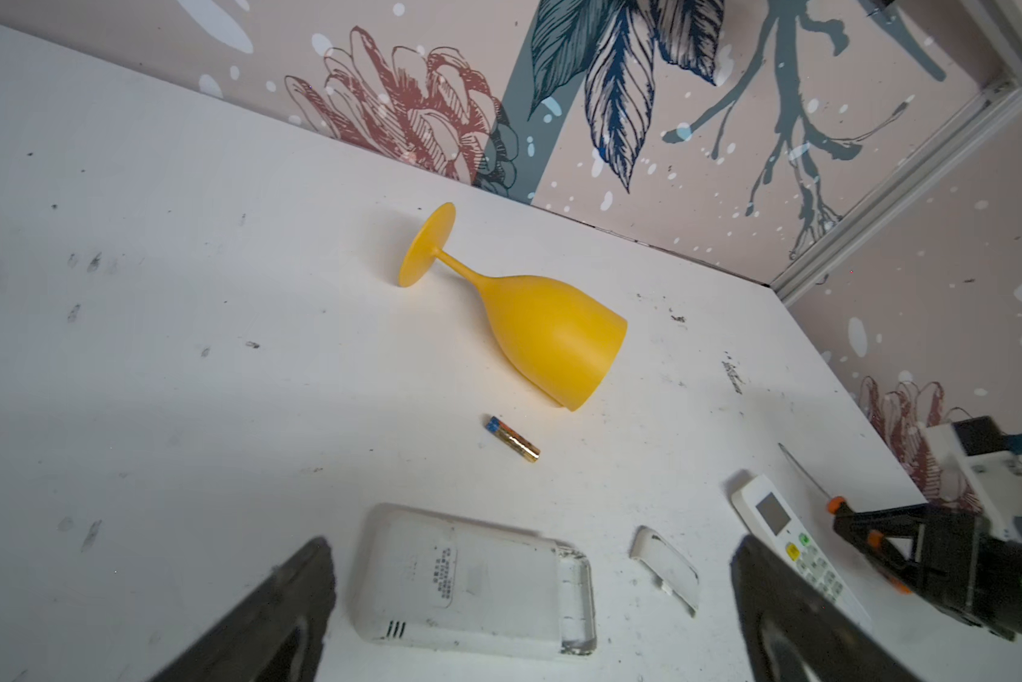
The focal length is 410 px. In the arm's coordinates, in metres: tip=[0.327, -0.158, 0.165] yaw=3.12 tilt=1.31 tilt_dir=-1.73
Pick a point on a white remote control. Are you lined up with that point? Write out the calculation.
White remote control: at (454, 576)
Going straight down, the gripper lands at: (375, 674)
Offset right in the image ≈ 0.028 m
Offset up in the image ≈ 0.037 m
Image right, in the arm's axes = (cos(yaw), sin(yaw)) = (cos(3.12), sin(3.12)) = (-1.000, 0.022)
Image up, in the arm's axes = (-sin(yaw), cos(yaw)) = (-0.022, -1.000)
Move = offset right × image right + offset up × image up = 0.028 × (-1.000, 0.022) + 0.037 × (-0.022, -1.000) = (-0.029, -0.036) m
Target = tip + move = (0.327, -0.158) + (-0.029, -0.036) = (0.298, -0.194) m
Distance to move = √((-0.029)² + (-0.036)²) = 0.046 m
Lined up (within 0.02 m)? 0.046 ≥ 0.02, so no
